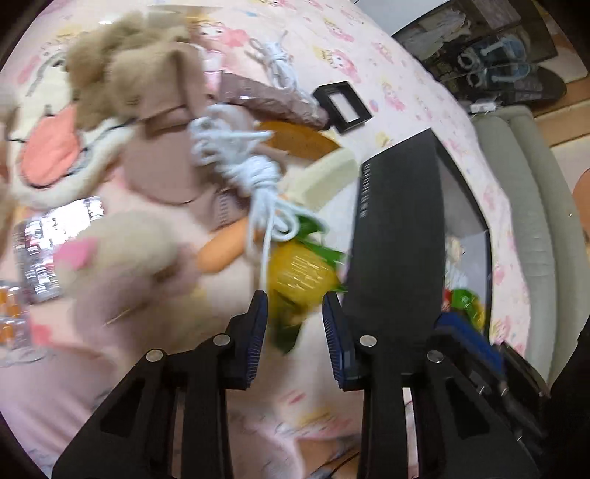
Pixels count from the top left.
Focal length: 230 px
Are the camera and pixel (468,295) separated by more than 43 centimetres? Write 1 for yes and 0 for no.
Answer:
0
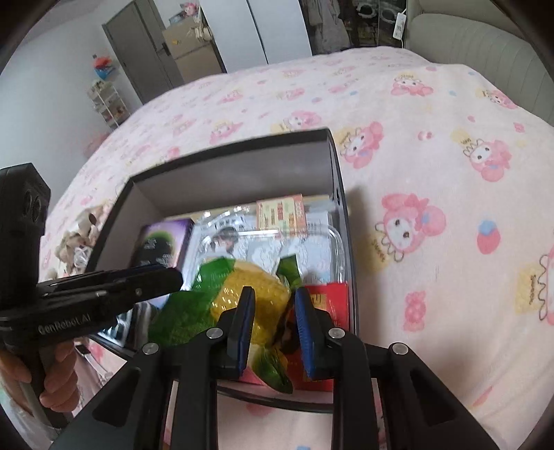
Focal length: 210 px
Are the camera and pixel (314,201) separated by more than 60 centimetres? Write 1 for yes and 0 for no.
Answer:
0
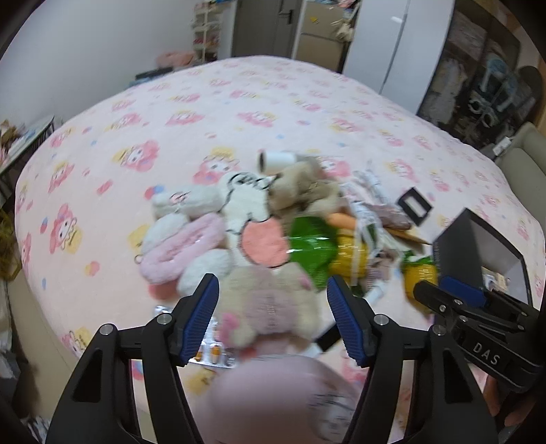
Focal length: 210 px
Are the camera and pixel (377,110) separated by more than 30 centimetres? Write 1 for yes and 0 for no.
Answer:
1
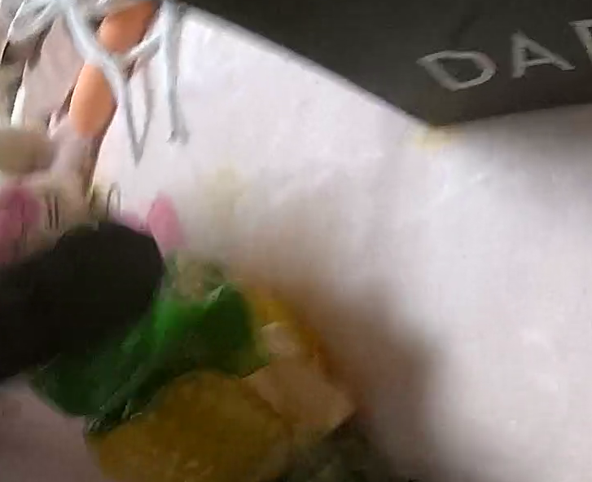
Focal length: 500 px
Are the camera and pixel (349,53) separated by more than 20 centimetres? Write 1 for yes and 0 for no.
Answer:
0
